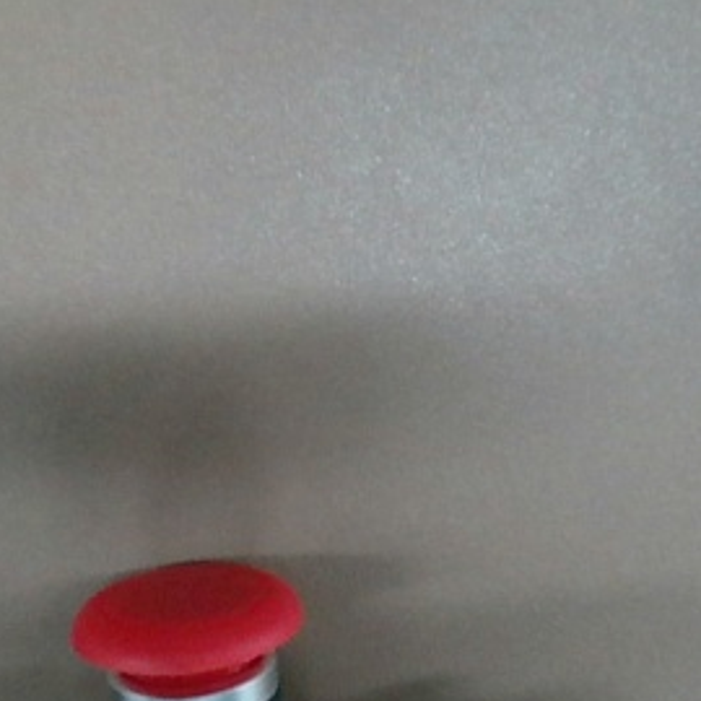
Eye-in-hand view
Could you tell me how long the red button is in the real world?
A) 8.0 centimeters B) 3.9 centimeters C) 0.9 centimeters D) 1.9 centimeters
B) 3.9 centimeters
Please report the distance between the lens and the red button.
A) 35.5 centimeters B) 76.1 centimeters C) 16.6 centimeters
C) 16.6 centimeters
